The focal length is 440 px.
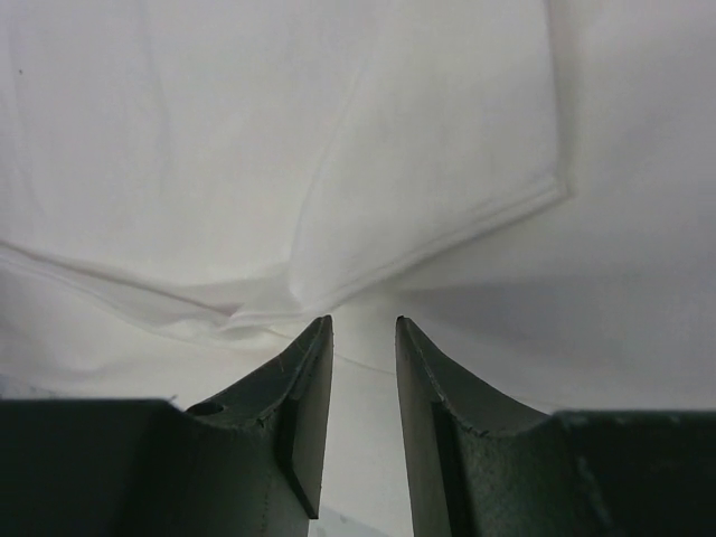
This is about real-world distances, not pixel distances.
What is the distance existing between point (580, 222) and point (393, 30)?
84 millimetres

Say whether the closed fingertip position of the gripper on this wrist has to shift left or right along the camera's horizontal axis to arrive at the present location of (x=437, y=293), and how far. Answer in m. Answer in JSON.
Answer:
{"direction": "right", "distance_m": 0.027}

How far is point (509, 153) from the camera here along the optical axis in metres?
0.134

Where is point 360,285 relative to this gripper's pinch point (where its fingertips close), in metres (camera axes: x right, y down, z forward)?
(-0.001, -0.014, 0.027)

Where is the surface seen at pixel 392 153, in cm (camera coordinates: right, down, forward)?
(0.9, -4.2, 15.3)

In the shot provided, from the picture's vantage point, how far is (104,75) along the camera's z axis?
0.211 metres

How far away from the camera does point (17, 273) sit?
32.4cm

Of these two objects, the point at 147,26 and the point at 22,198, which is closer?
the point at 147,26

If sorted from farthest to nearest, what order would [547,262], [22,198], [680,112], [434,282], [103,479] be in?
[22,198] → [434,282] → [547,262] → [680,112] → [103,479]

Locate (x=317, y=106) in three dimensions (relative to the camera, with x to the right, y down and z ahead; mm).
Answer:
(-18, -62, 161)

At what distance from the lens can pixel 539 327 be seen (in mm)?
147

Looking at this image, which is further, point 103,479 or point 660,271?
point 660,271

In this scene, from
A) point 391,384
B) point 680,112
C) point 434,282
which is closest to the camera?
point 680,112

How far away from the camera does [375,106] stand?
0.150m

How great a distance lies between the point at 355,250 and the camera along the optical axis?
172 millimetres

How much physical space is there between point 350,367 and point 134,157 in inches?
5.89

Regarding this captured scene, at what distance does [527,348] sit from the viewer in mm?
152

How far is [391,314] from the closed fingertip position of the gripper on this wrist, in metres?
0.027

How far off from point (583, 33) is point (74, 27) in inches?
8.94

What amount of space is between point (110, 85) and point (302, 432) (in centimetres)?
21.0

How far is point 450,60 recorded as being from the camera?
5.28 inches

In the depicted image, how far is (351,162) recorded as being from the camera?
6.35 inches

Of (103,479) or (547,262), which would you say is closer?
(103,479)

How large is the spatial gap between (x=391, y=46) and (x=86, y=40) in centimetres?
16.3

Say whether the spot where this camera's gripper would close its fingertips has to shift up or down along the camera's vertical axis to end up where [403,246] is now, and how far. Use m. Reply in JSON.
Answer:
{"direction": "up", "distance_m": 0.028}

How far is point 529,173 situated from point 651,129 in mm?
33

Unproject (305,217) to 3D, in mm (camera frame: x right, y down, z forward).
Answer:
(-25, -23, 179)
